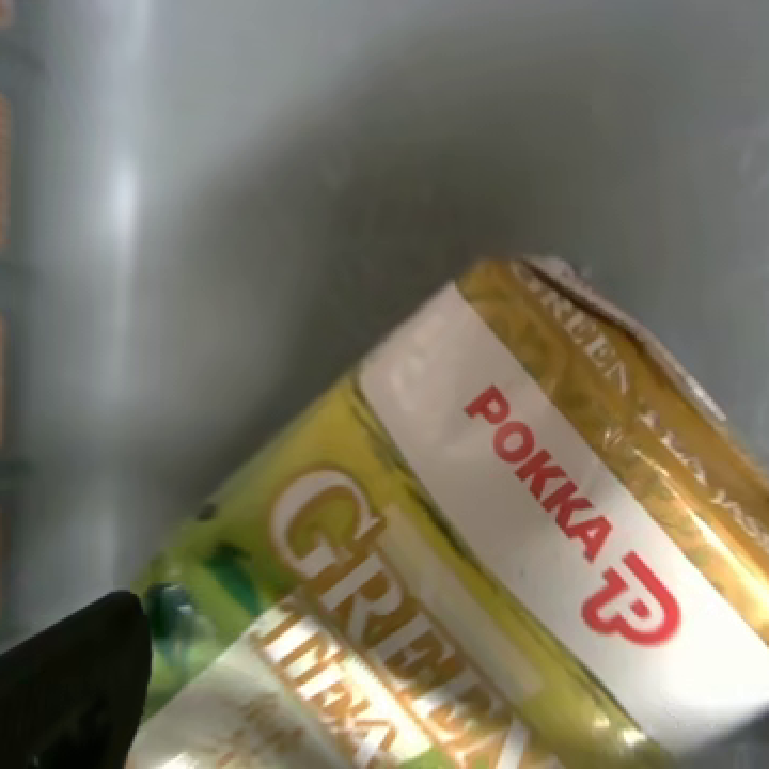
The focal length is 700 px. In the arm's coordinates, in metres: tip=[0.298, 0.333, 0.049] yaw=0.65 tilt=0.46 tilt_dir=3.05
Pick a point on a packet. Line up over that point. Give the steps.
Packet: at (500, 577)
Going straight down, the gripper lands at: (451, 634)
Error right in the image ~ 0.011 m
Error up in the image ~ 0.017 m
Image right, in the arm's axes = (cos(yaw), sin(yaw)) = (cos(0.65), sin(0.65)) = (0.796, 0.605)
Image up, in the arm's axes = (-sin(yaw), cos(yaw)) = (-0.605, 0.796)
Move = error right * image right + error up * image up = 0.011 * (0.796, 0.605) + 0.017 * (-0.605, 0.796) = (-0.002, 0.020) m
Target = tip + move = (0.298, 0.333) + (-0.002, 0.020) = (0.296, 0.353) m
Distance to move = sqrt((-0.002)**2 + 0.020**2) = 0.02010 m
Lined up before moving (within 0.02 m)? 0.02010 >= 0.02, so no
